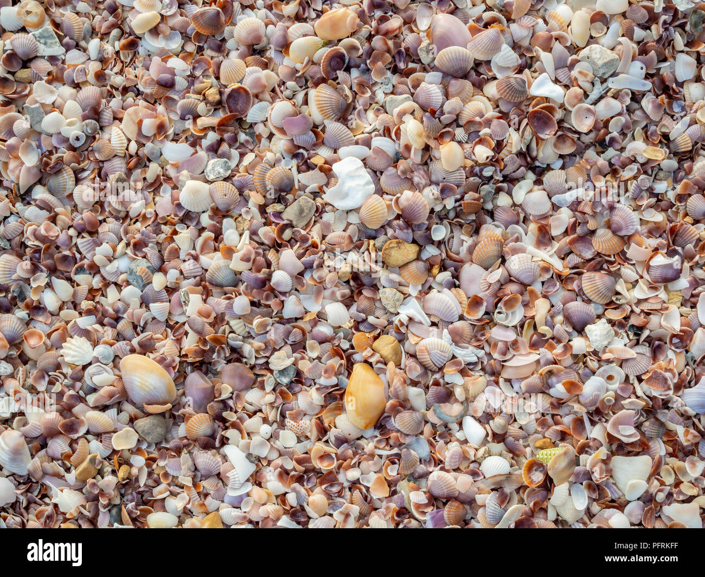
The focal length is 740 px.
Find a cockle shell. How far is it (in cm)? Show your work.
Pixel: (147, 380)
Edges: (120, 361), (171, 401)
Size in the image = √((171 − 120)² + (401 − 361)²) = 65 px
Actual size ≈ 3.1 cm
Depth = focal length × actual size / size in the image = 740 × 3.1 / 65 = 35.3 cm
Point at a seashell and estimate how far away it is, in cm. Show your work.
Pixel: (364, 396)
Edges: (364, 363), (365, 429)
Size in the image = √((365 − 364)² + (429 − 363)²) = 66 px
Actual size ≈ 3.1 cm
Depth = focal length × actual size / size in the image = 740 × 3.1 / 66 = 34.8 cm
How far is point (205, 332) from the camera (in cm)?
36.2
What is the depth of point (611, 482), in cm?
34.5
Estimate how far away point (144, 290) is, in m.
0.374
